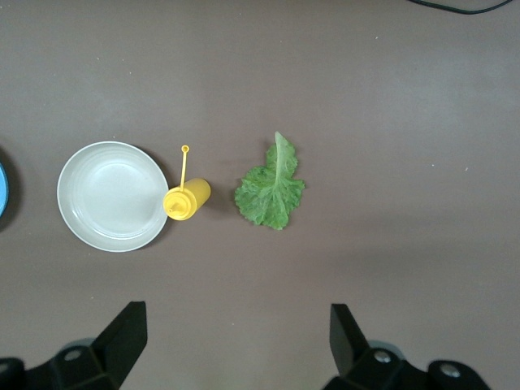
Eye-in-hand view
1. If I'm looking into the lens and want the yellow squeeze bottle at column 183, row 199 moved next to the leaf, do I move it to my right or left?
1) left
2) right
1
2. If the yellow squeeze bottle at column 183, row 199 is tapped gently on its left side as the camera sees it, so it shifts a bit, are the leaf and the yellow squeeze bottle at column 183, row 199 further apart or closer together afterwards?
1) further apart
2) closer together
2
